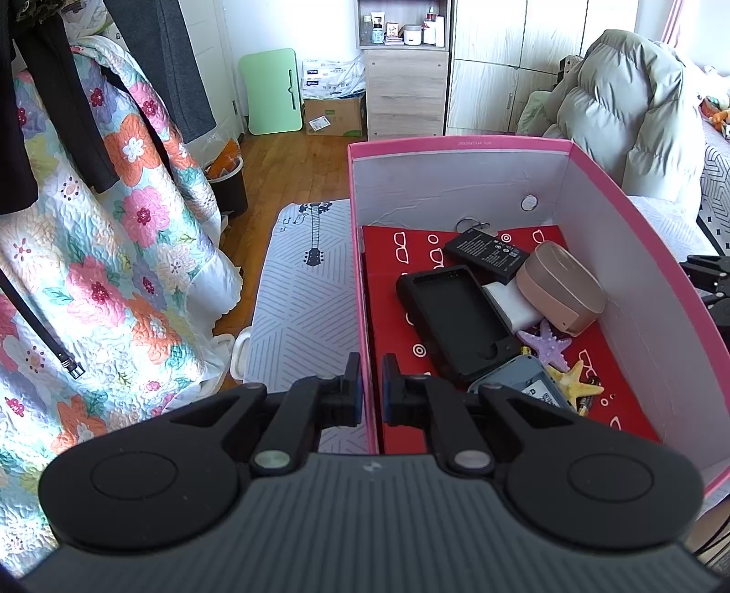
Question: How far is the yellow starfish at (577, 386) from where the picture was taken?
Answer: I'd estimate 7.7in.

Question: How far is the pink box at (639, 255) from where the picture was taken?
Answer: I'd estimate 7.3in.

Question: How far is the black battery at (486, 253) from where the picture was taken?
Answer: I'd estimate 10.2in.

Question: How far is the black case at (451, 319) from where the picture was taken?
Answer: I'd estimate 8.9in.

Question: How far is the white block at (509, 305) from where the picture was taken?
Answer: I'd estimate 9.0in.

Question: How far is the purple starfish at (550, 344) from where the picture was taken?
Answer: I'd estimate 8.6in.

